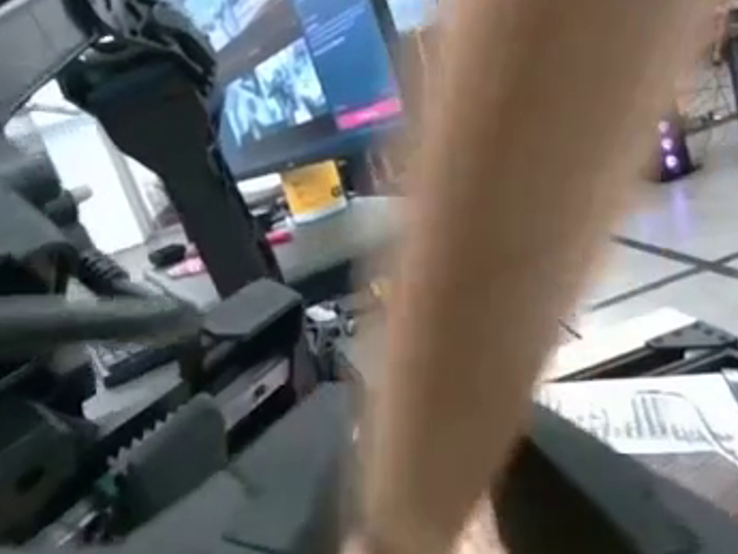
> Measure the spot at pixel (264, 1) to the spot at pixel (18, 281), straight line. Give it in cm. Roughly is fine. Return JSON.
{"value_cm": 89}
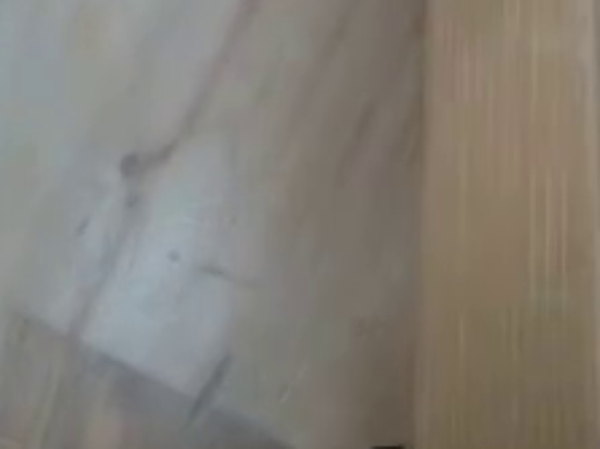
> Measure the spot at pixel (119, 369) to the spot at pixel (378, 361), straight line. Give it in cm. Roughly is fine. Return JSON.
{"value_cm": 3}
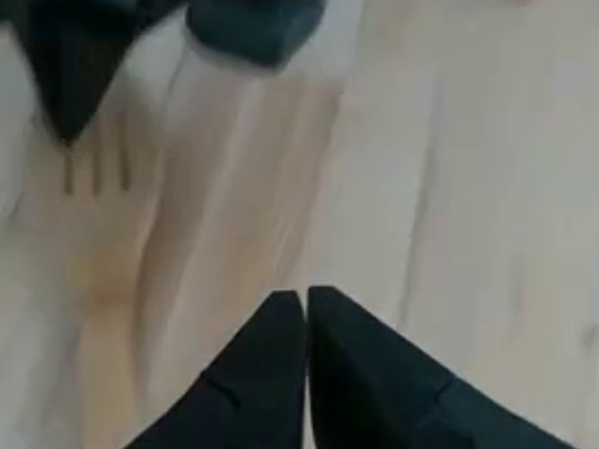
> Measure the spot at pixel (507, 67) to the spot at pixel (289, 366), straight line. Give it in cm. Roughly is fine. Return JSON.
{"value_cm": 31}
